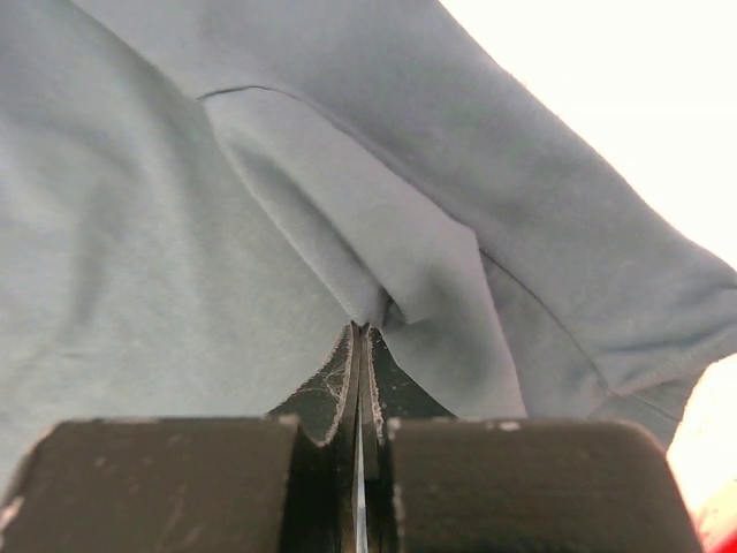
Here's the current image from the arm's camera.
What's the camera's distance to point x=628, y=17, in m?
0.181
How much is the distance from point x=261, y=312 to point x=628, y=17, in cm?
19.6
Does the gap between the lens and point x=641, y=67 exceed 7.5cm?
Yes
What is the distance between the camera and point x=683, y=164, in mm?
192
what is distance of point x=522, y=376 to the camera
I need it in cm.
20.1
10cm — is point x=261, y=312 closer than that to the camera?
No
